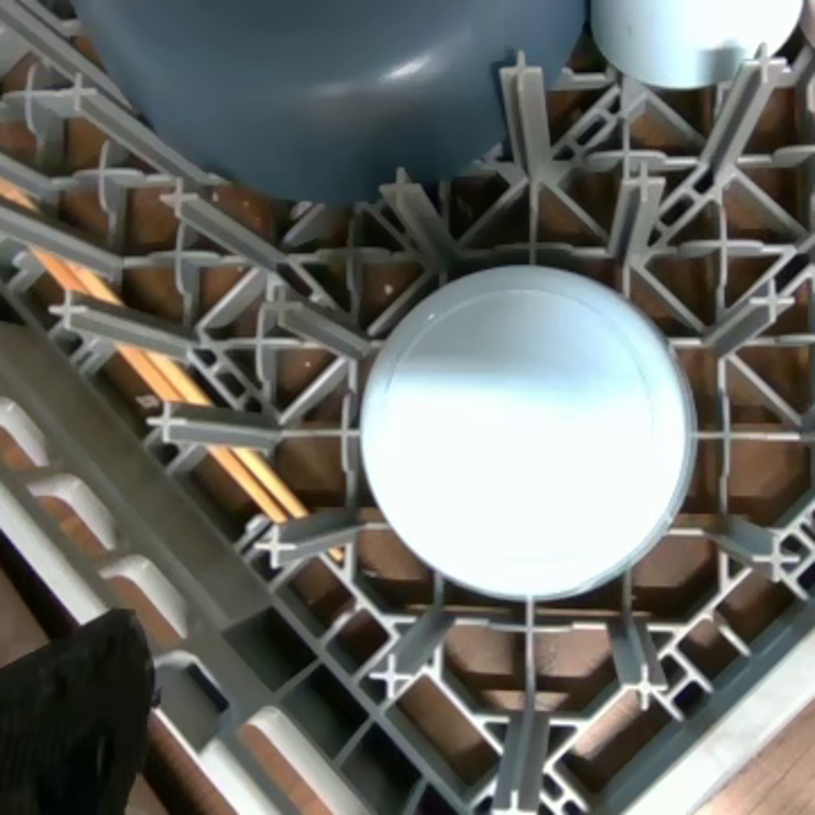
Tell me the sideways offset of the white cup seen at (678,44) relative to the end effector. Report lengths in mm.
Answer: right by 60 mm
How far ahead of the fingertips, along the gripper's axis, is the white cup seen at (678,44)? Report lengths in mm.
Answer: roughly 205 mm
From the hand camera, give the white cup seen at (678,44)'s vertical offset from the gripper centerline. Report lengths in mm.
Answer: up by 79 mm
